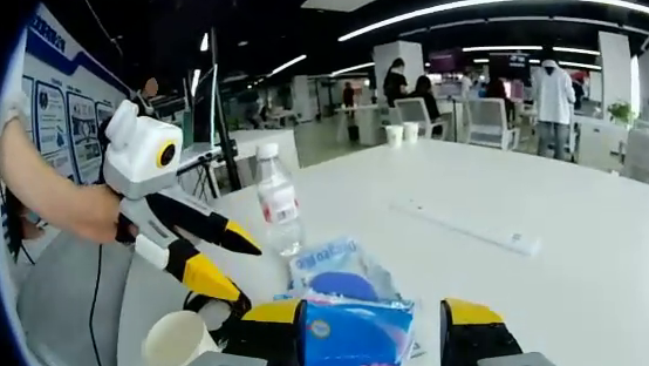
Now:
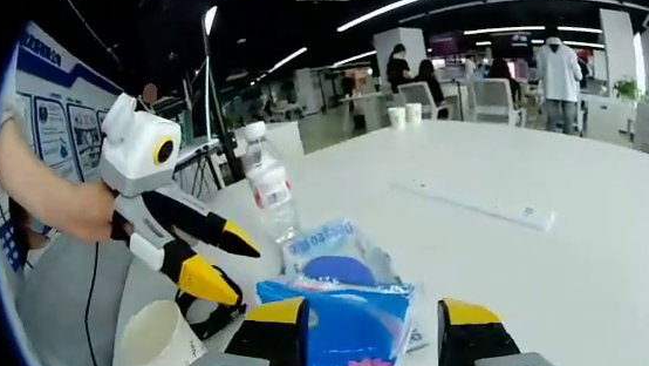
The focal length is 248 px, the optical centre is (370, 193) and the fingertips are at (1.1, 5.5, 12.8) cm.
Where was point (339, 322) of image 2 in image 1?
[349, 332]
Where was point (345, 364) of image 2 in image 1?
out of view
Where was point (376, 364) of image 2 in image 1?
out of view
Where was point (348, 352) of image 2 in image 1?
[357, 357]
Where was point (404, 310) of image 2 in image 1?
[408, 323]
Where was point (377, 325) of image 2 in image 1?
[383, 335]
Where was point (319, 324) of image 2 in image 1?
[330, 334]
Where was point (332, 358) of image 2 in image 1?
[344, 363]
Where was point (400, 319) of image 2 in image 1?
[403, 330]
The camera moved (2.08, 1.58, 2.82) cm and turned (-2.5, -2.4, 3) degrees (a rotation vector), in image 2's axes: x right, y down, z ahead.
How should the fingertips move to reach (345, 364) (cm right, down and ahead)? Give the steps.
Same point in image 1: out of view, so can't triangulate
Estimated depth: about 14.1 cm
Right of the camera: about -1.8 cm
Down from the camera: about 11.8 cm
From the fingertips = (right, down, depth) - fingertips = (-1.8, 11.8, 14.1) - (1.1, 5.5, 12.8) = (-2.9, 6.3, 1.3) cm
Would the fingertips close on that exact spot? no
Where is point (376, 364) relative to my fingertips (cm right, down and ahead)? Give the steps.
Same point in image 1: out of view, so can't triangulate
Estimated depth: about 13.4 cm
Right of the camera: about 0.4 cm
Down from the camera: about 11.2 cm
From the fingertips = (right, down, depth) - fingertips = (0.4, 11.2, 13.4) - (1.1, 5.5, 12.8) = (-0.7, 5.7, 0.6) cm
Would the fingertips close on that exact spot? no
